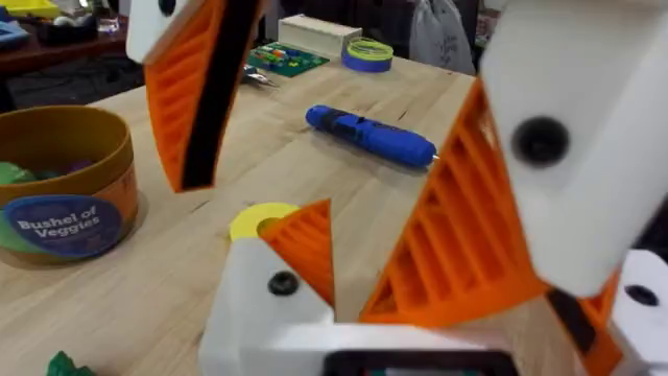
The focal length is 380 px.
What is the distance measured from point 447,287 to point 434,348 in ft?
0.13

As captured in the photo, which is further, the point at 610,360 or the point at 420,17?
the point at 420,17

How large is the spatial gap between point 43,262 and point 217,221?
156 mm

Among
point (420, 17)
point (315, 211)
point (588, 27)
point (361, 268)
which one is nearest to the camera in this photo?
point (588, 27)

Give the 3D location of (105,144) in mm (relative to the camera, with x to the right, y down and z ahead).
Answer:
(-236, -50, 399)

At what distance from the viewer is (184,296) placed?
0.33 metres

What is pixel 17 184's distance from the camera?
0.28 meters

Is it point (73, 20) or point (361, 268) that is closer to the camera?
point (361, 268)

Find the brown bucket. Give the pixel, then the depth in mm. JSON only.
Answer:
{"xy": [63, 188], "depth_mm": 295}

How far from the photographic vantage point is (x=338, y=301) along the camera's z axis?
0.34m

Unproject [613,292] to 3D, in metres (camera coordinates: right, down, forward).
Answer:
(0.104, 0.037, 0.139)

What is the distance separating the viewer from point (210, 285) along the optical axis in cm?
34.5

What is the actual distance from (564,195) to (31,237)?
373 millimetres

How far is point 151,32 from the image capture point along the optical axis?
0.549 ft

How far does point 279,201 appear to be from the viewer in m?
0.45

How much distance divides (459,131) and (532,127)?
0.02 metres

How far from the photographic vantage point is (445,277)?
13.0cm

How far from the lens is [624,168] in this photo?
0.08 metres
